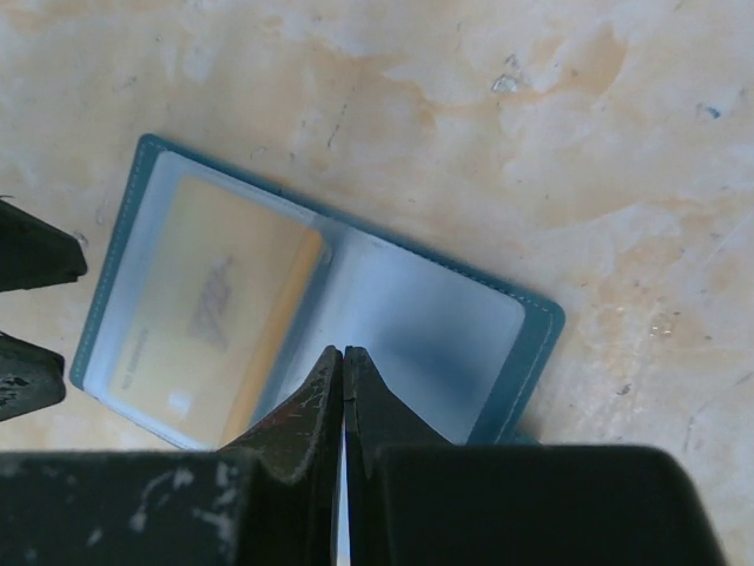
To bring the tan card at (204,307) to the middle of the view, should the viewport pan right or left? left
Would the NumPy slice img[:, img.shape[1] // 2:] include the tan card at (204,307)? no
